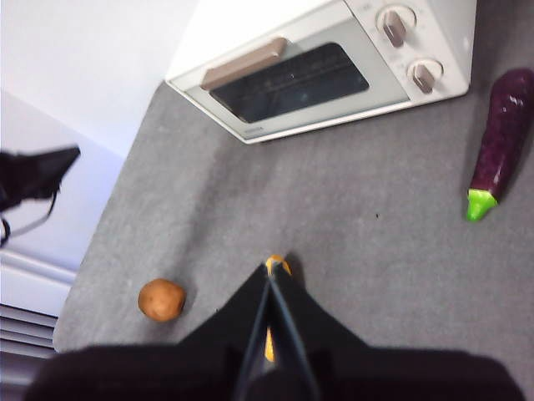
Prompt: Which horizontal direction does the purple eggplant take toward the round brownish potato in this image, right or left?
Response: left

Prompt: Judging by depth from the camera, is the purple eggplant closer or farther than the round brownish potato?
Response: closer

Prompt: In the image, is the round brownish potato down or up with respect to the purple eggplant?
Response: down

